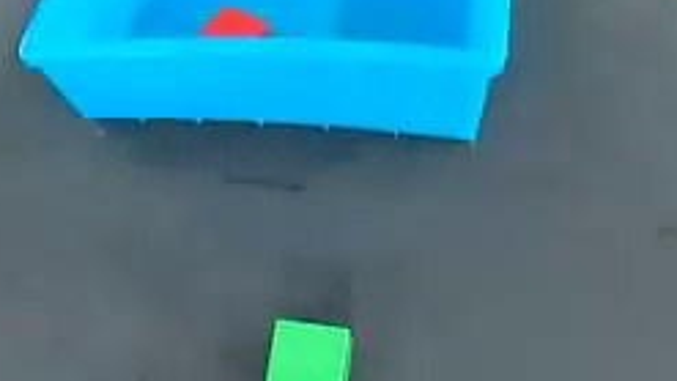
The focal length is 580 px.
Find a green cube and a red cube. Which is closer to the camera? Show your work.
Green cube: pixel (311, 363), depth ≈ 21.7 cm
Red cube: pixel (237, 23), depth ≈ 25.8 cm
Compare the depths: 21.7 < 25.8
Closer to the camera: green cube
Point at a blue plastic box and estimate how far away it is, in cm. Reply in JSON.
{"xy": [278, 56], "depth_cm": 21.4}
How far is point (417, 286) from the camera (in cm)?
25.5
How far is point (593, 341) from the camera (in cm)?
24.8
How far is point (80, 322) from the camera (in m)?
0.25
